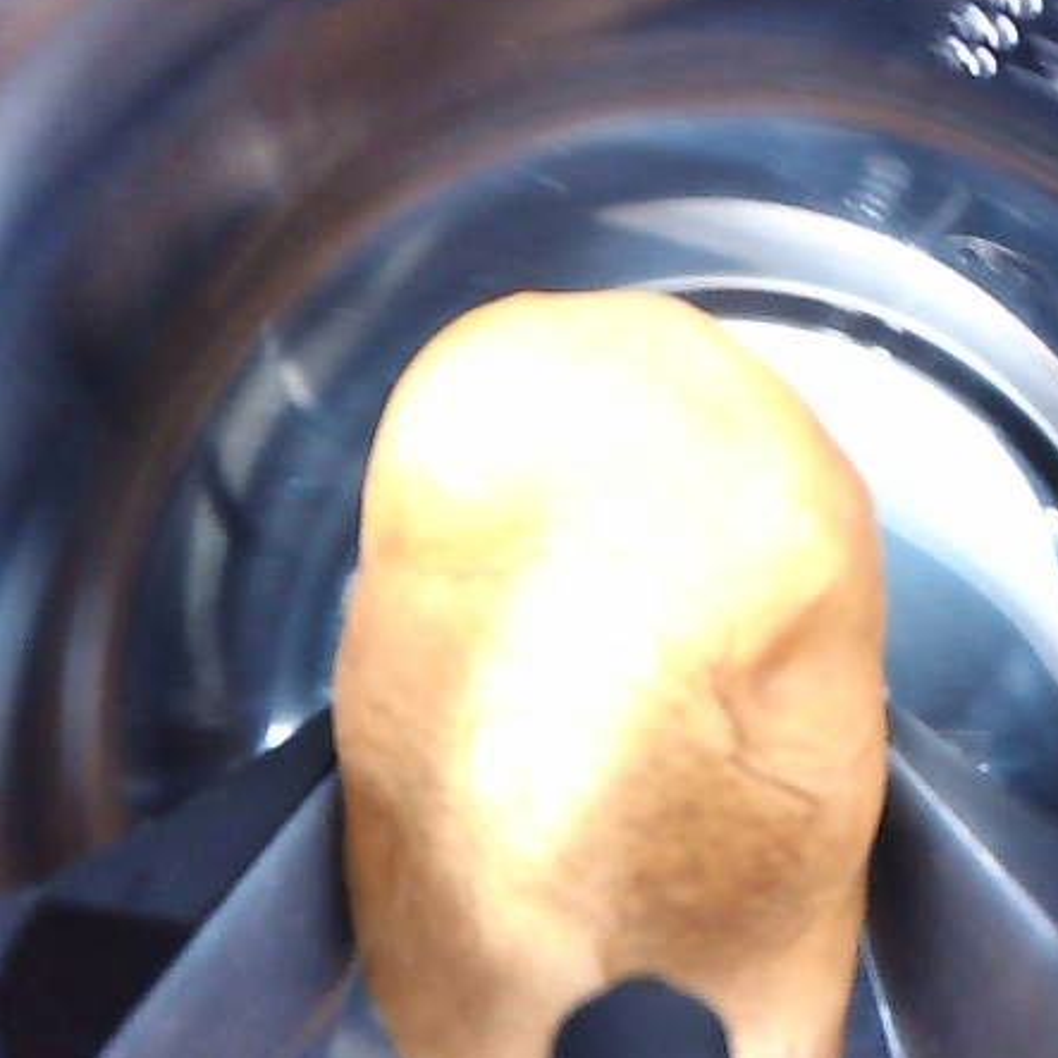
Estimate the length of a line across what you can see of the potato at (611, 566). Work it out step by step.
True size ≈ 5.9 cm
Edges: (611, 292), (611, 987)
Size in pixels = 987 - 292 = 695 px
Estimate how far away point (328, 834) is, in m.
0.094
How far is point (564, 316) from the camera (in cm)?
9.8
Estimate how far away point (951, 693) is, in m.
0.200
